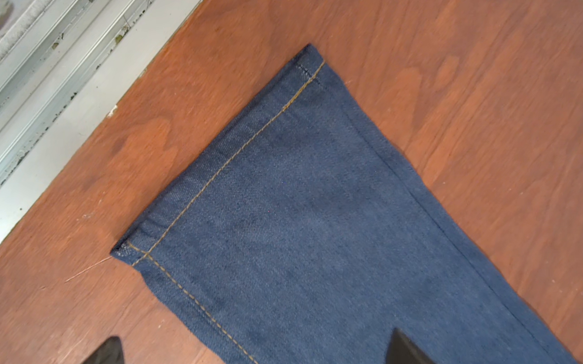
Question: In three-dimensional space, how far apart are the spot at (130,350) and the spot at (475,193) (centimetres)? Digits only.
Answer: 24.9

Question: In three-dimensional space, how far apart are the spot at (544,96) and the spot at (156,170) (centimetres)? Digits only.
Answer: 28.5

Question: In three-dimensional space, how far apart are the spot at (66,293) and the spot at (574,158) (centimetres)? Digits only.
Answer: 36.5

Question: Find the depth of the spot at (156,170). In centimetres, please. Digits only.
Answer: 16.9

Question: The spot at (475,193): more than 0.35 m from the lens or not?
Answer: no

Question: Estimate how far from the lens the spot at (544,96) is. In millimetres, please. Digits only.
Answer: 250

